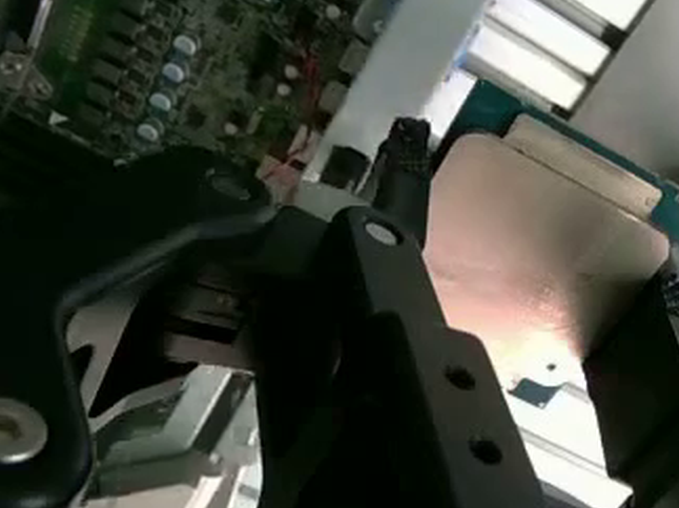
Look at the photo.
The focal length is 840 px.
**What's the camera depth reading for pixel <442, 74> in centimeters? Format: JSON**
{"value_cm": 18}

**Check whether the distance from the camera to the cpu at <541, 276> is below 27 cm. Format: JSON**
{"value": true}

